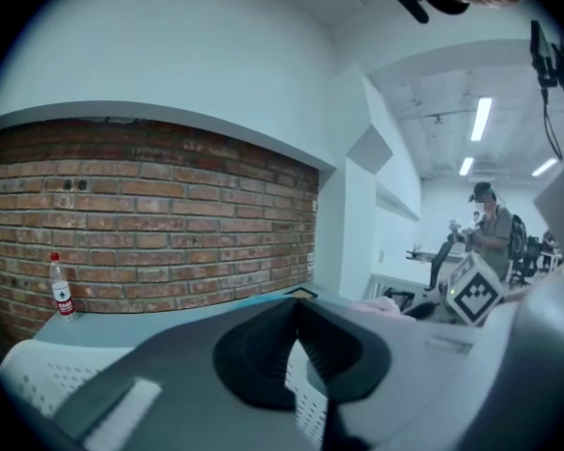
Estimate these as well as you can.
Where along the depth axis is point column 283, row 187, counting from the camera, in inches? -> 28.0
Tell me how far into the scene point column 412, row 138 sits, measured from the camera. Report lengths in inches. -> 81.7
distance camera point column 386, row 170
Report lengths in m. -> 1.206
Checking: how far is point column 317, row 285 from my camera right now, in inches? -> 31.6
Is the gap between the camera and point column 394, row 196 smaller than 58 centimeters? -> No
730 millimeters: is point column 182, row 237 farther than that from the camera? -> No
